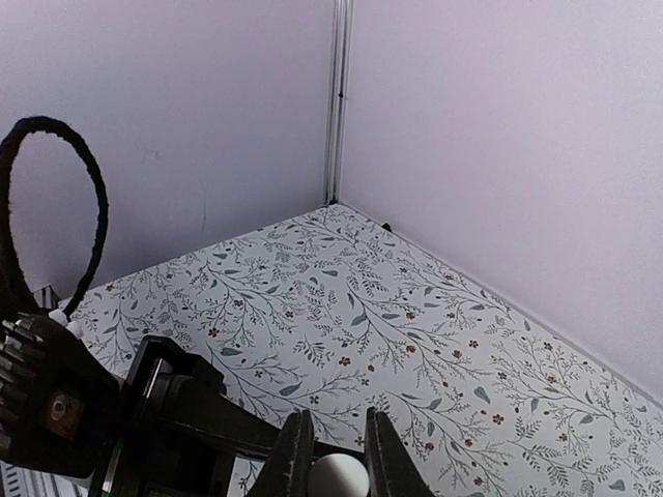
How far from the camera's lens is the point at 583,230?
1.566 ft

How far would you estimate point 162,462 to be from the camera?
10.5 cm

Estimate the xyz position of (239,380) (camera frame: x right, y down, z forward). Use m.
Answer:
(-0.127, 0.184, 0.449)

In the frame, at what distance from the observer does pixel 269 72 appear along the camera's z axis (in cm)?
68.6

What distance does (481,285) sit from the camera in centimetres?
67.2

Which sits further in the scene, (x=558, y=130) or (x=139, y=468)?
(x=558, y=130)

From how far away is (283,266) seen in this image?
0.674 meters

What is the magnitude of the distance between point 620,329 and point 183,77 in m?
0.909

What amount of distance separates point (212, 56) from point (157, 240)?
1.306 feet

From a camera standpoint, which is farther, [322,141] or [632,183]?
[322,141]

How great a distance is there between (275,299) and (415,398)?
0.933 feet

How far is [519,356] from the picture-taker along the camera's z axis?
0.499 m

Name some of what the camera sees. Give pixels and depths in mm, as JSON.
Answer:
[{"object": "metal corner post", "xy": [341, 104], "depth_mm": 817}]

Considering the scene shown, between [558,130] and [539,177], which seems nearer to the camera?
[558,130]

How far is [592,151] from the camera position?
429 mm

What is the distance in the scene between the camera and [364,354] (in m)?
0.504

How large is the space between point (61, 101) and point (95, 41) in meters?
0.118

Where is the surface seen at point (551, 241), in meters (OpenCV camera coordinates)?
(0.377, -0.008, 0.529)
